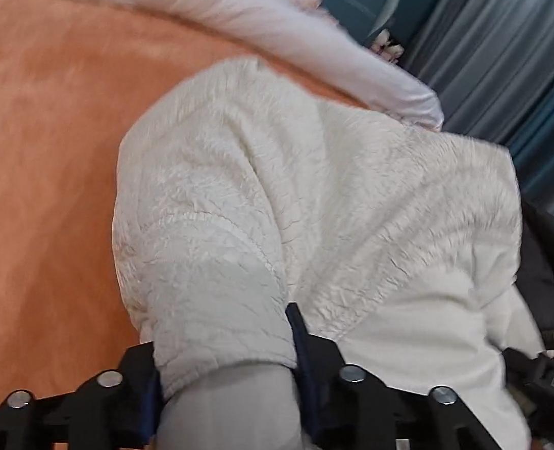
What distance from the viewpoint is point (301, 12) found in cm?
84.4

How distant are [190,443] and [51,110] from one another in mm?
411

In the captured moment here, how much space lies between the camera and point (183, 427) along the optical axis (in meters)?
0.07

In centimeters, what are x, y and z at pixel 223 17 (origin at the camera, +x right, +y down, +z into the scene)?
(-13.3, -59.6, 75.4)

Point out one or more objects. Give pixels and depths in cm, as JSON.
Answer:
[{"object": "jacket sleeve", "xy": [212, 303], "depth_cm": 9.7}]

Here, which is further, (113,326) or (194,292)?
(113,326)

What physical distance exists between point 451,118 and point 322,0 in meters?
0.99

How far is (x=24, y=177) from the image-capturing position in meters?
0.24

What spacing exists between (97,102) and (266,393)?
0.43m

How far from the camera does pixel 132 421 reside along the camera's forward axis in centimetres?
6.0

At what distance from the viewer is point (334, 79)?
0.93 metres

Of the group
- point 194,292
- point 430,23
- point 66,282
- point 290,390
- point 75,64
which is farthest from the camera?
point 430,23

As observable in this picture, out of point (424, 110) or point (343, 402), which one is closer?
point (343, 402)

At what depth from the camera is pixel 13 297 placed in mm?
171

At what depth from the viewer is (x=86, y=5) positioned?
1.957 ft

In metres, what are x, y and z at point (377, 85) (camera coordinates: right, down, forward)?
(0.363, -0.485, 0.997)

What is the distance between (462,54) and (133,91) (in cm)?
195.0

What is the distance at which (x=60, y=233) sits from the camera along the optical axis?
227 millimetres
